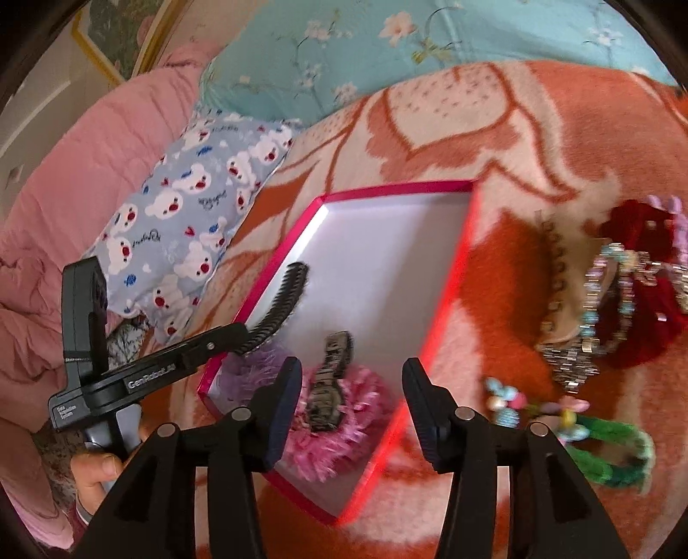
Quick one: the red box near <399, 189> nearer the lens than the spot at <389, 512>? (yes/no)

No.

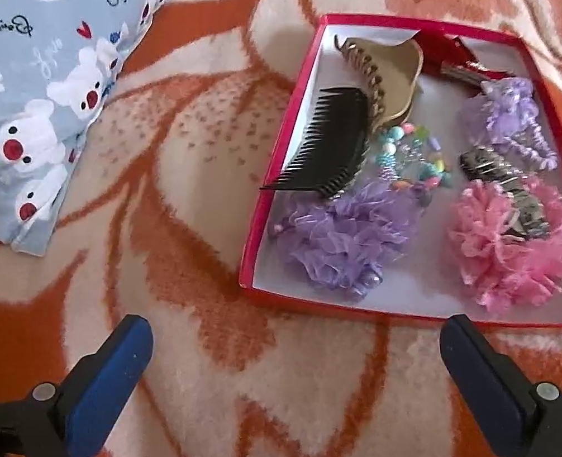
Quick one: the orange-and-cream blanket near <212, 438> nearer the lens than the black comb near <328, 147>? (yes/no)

Yes.

